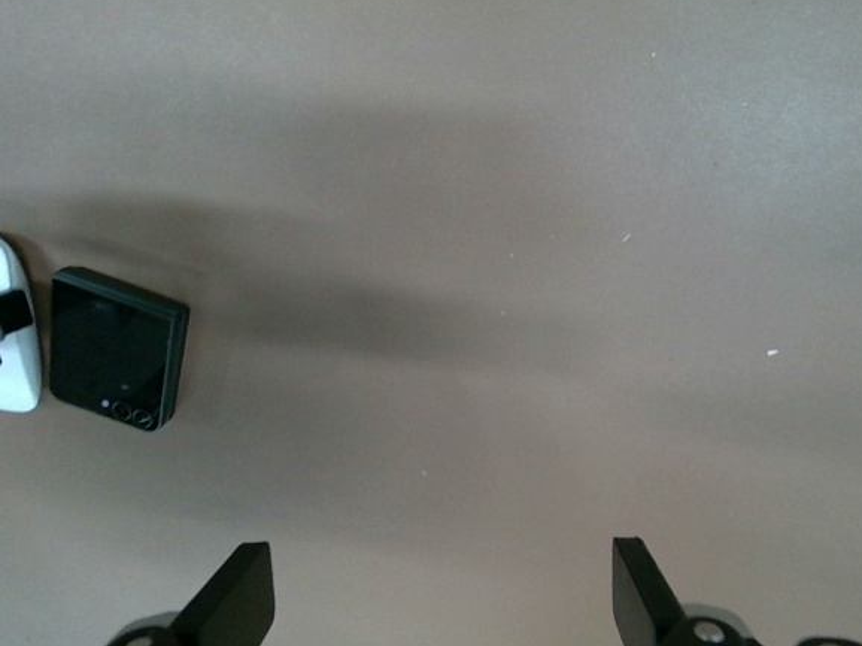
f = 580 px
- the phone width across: 7.6 cm.
